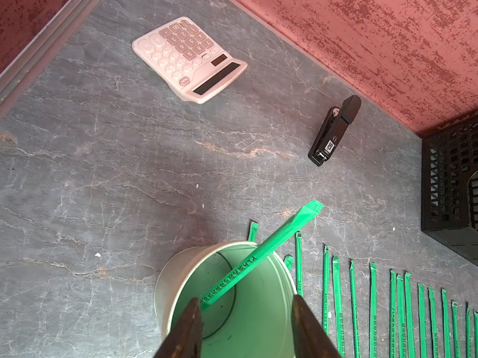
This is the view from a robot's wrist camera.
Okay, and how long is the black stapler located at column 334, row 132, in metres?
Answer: I'd say 0.151 metres.
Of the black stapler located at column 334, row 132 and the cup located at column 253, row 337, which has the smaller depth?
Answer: The cup.
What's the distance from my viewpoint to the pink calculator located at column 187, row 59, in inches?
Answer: Depth: 13.8 inches.
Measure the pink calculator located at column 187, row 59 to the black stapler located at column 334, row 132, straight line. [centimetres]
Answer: I'd say 28.2 centimetres.
